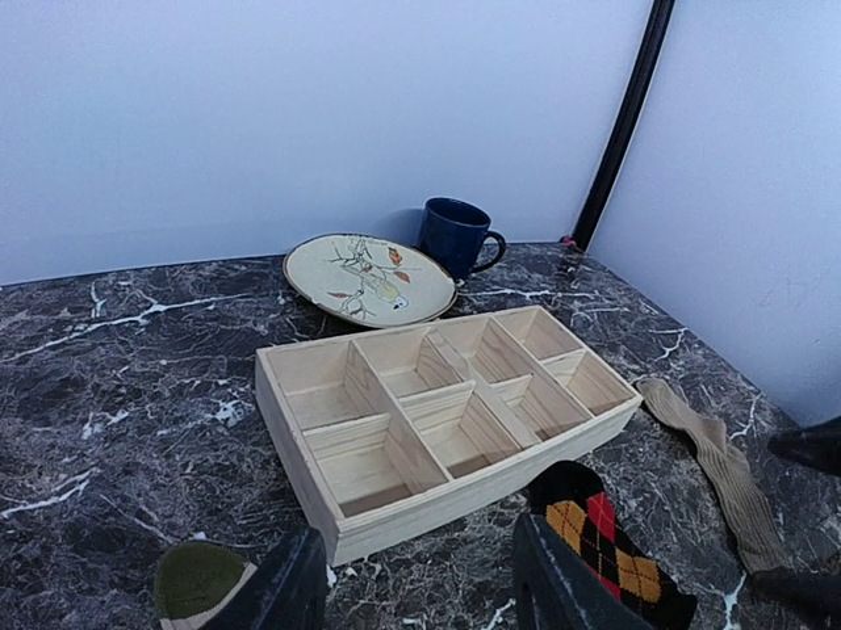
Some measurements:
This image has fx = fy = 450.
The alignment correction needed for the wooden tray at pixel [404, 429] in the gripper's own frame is 0.7 cm to the left and 10.9 cm down.
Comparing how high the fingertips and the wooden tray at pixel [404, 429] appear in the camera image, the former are lower.
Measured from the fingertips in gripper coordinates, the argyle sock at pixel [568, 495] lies 12.2 cm to the right, 17.1 cm down and 17.3 cm forward.
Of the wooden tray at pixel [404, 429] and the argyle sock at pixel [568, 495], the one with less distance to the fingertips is the wooden tray.
